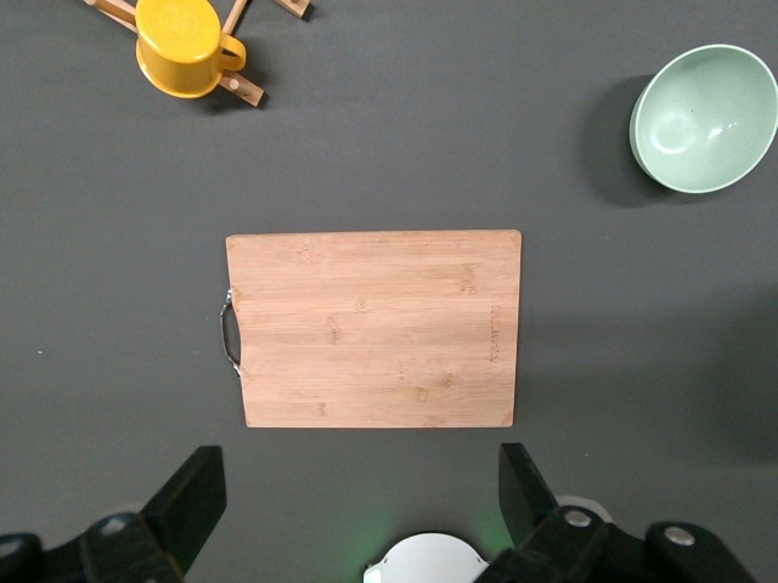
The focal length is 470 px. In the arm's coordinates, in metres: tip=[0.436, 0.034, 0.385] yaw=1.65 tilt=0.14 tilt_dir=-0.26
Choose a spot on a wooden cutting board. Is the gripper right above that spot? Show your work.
Wooden cutting board: pixel (368, 328)
Going straight down, the gripper lands at: (398, 279)
Gap right in the picture ≈ -0.037 m
Gap up in the picture ≈ -0.057 m
Picture right, in the arm's axes = (cos(yaw), sin(yaw)) = (cos(1.65), sin(1.65)) = (-0.079, 0.997)
Picture up, in the arm's axes = (-sin(yaw), cos(yaw)) = (-0.997, -0.079)
Move = gap right · picture right + gap up · picture up = -0.037 · (-0.079, 0.997) + (-0.057) · (-0.997, -0.079) = (0.060, -0.032) m
Goal = tip + move = (0.436, 0.034) + (0.060, -0.032) = (0.496, 0.002) m
Length of the move = √(0.060² + (-0.032)²) = 0.068 m
Lined up (within 0.02 m)? 0.068 ≥ 0.02, so no
